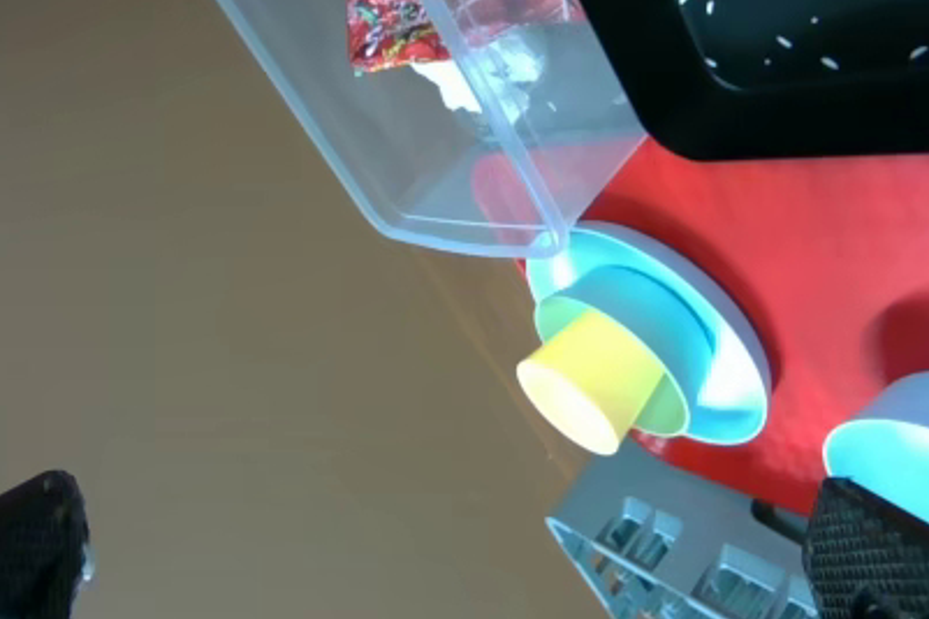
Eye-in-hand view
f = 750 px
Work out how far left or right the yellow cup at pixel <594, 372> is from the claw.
84 millimetres right
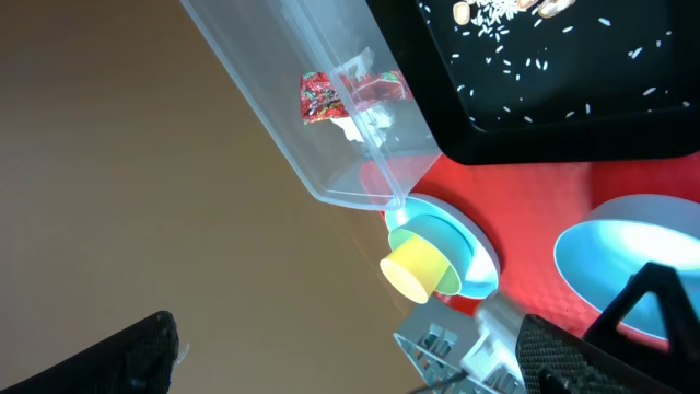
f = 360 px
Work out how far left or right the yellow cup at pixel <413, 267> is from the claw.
79 millimetres right
